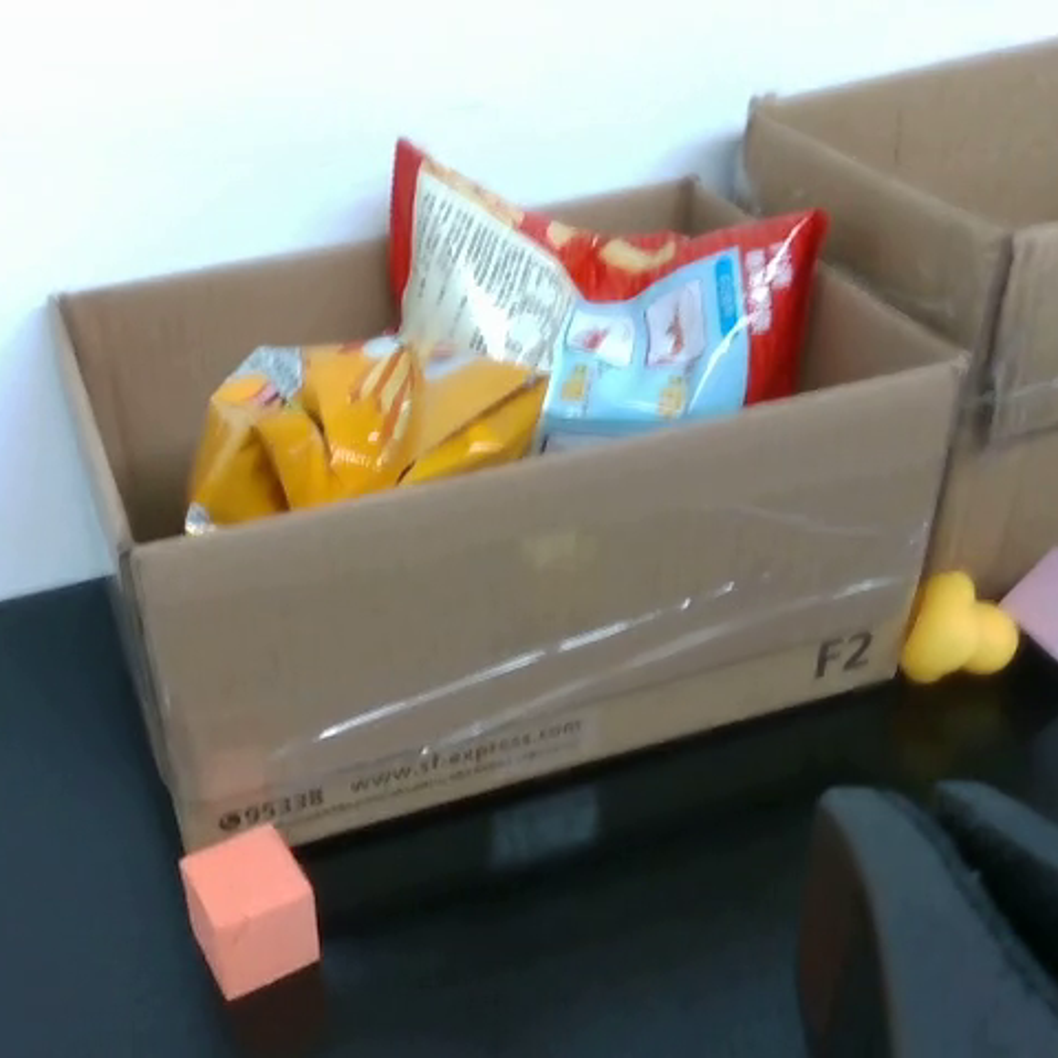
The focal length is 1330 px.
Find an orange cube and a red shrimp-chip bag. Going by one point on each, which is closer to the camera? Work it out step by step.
Orange cube: pixel (250, 893), depth ≈ 45.1 cm
Red shrimp-chip bag: pixel (662, 329), depth ≈ 54.2 cm
Comparison: 45.1 < 54.2
Closer to the camera: orange cube
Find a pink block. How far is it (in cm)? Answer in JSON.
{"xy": [1052, 605], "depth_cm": 56.7}
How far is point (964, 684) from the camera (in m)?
0.56
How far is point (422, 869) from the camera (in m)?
0.50
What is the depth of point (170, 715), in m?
0.45
